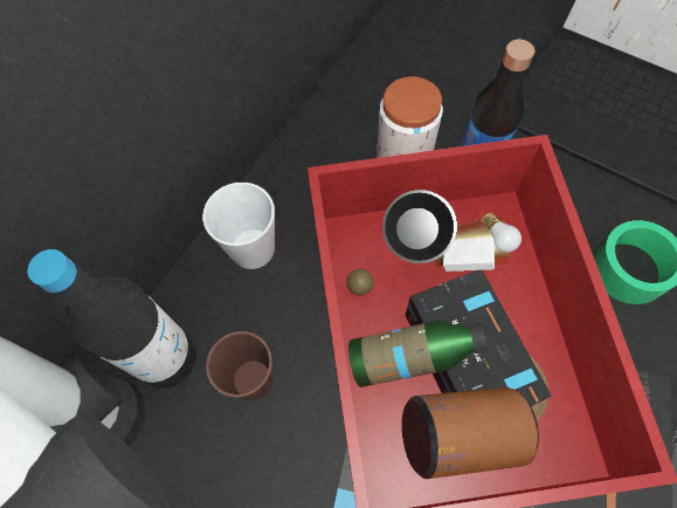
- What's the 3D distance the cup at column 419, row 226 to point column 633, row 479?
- 13.7 inches
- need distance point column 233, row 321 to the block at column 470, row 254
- 12.4 inches
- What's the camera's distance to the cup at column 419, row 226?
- 27.1 inches
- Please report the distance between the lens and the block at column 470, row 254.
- 25.2 inches
